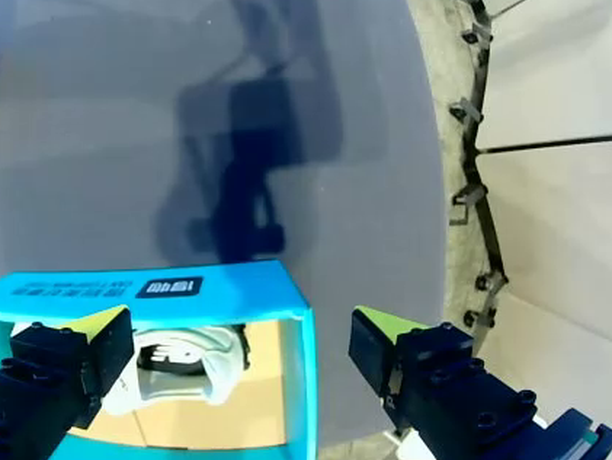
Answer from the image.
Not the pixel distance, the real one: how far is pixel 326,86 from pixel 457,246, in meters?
roughly 1.278 m

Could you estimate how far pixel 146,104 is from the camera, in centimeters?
roughly 28.7 cm

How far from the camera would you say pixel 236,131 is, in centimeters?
roughly 31.6 cm

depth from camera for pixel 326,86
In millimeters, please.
roughly 333 mm

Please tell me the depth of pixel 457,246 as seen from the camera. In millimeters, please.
roughly 1364 mm

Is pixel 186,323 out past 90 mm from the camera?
yes

